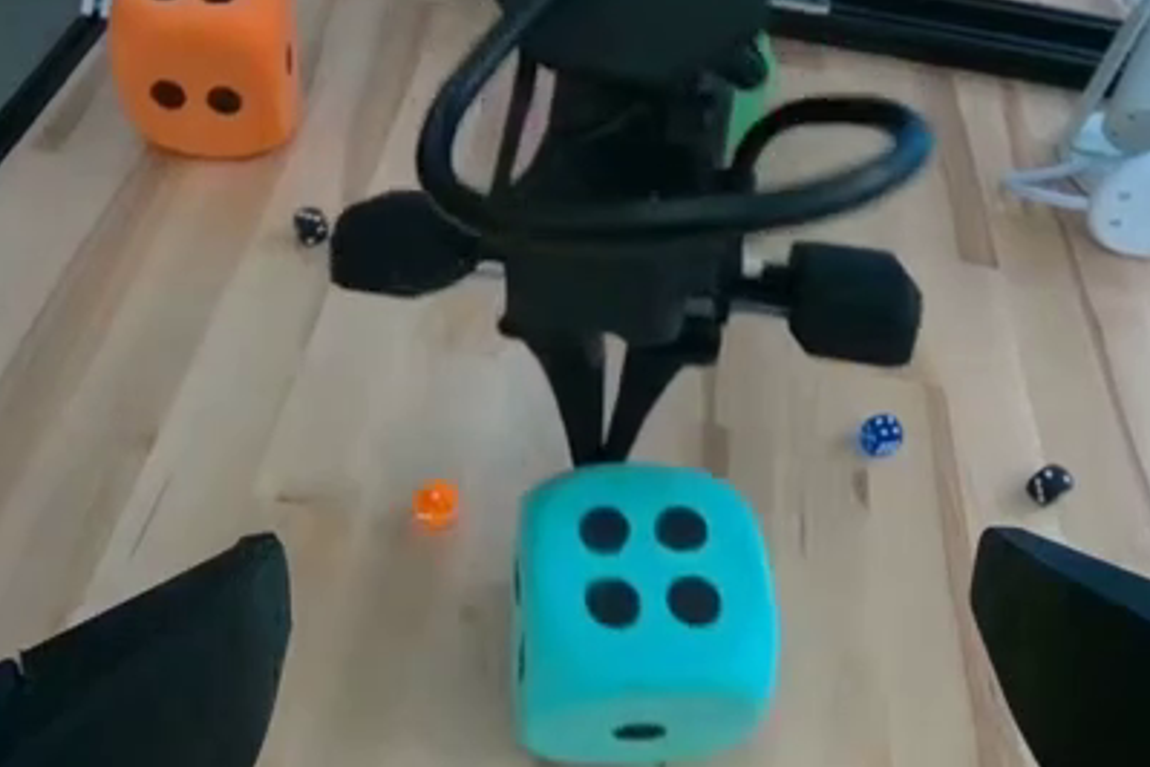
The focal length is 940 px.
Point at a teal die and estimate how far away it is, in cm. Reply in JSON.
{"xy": [647, 604], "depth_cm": 27.0}
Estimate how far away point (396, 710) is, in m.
0.337
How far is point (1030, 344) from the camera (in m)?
0.489
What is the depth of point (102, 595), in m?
0.349
